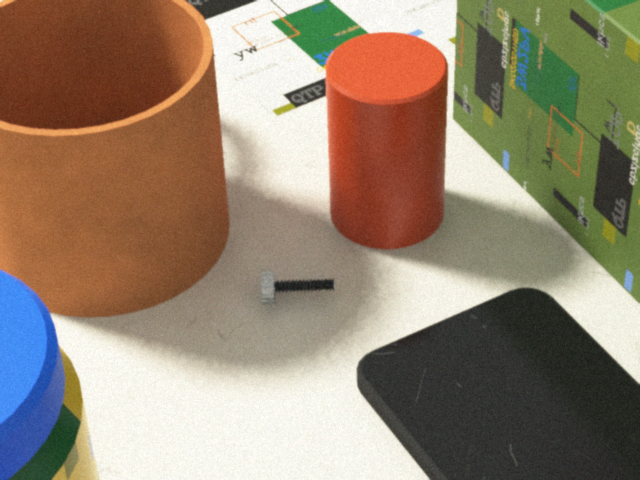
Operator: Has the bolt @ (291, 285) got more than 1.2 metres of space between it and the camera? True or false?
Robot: False.
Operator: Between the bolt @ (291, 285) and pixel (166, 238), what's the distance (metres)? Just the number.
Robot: 0.046
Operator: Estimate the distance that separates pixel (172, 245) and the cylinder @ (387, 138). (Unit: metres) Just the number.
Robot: 0.081
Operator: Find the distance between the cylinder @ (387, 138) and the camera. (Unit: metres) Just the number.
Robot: 0.512
